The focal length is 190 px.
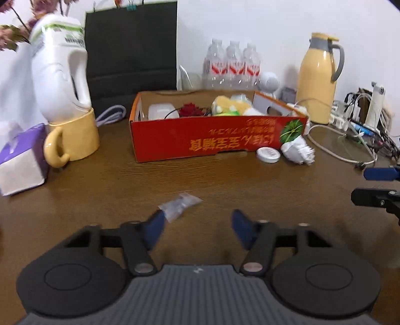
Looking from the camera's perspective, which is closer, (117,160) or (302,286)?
(302,286)

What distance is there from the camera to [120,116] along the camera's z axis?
445 mm

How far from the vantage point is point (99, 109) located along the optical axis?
1.446ft

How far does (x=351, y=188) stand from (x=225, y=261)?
0.842 ft

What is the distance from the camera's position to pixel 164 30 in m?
0.374

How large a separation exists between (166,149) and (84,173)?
140 millimetres

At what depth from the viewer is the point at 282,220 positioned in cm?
19.5

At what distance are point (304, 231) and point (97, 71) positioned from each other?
524 mm

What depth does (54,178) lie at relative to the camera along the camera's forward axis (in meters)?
0.243

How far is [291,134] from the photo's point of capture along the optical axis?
32.4 centimetres

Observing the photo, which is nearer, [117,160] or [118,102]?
[117,160]

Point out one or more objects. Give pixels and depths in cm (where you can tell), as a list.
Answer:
- small clear plastic packet (180,204)
- wooden table (225,180): 25.7 cm
- red cardboard box (210,140): 29.1 cm

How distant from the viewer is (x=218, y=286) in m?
0.049

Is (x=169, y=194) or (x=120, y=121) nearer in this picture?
(x=169, y=194)

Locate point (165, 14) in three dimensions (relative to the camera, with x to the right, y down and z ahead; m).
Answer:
(-0.083, -0.386, 0.350)

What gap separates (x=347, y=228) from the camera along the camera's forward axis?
0.571 ft

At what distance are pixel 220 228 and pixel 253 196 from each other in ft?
0.221

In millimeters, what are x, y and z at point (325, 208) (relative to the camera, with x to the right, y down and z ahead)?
(172, 57, 207)
